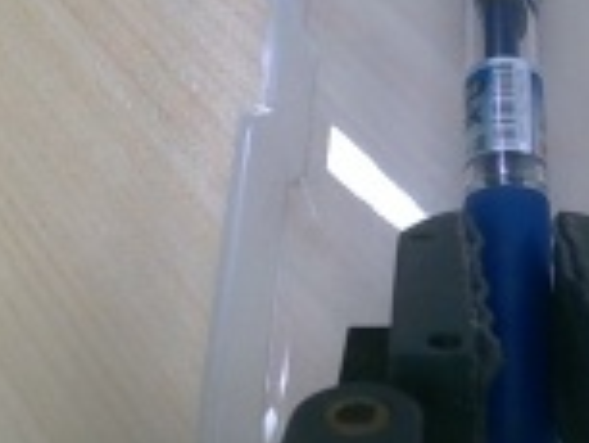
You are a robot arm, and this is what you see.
<question>which one is more distant the pen or the spot at pixel 171,121</question>
<answer>the spot at pixel 171,121</answer>
<question>distance from camera to the spot at pixel 75,190? Report lengths in cm.</question>
<answer>14.2 centimetres</answer>
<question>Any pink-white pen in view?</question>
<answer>no</answer>
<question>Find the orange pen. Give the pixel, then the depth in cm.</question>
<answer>not found</answer>
